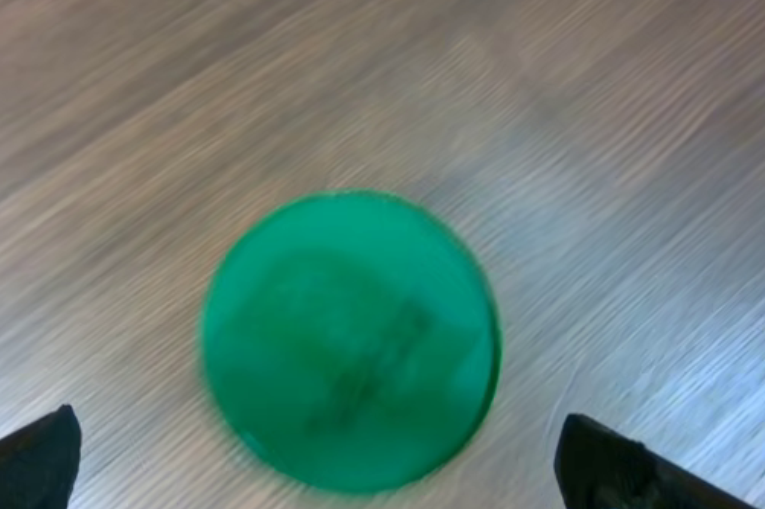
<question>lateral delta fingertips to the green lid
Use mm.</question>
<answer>12 mm right to line up with the green lid.</answer>
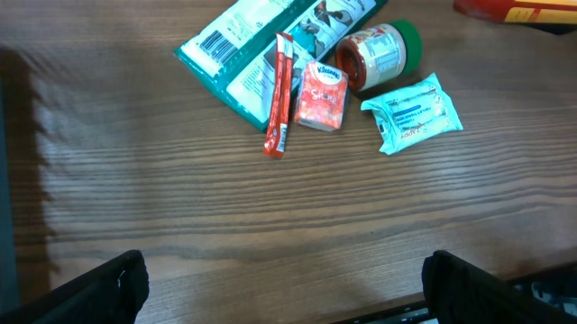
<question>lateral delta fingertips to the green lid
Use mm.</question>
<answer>134 mm right to line up with the green lid.</answer>
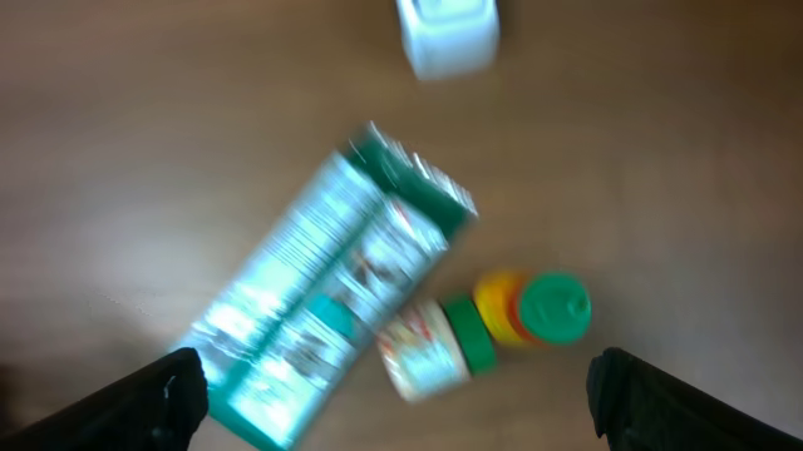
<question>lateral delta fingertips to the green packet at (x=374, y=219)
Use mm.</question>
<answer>27 mm left to line up with the green packet.</answer>
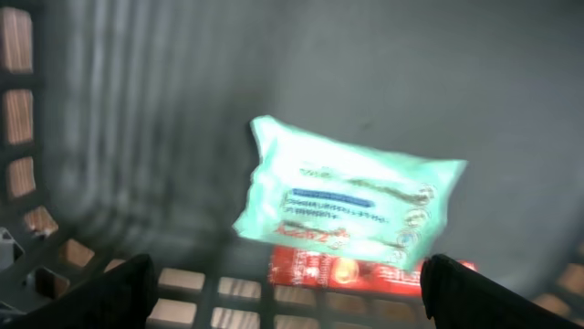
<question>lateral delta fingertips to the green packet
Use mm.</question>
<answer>33 mm right to line up with the green packet.</answer>
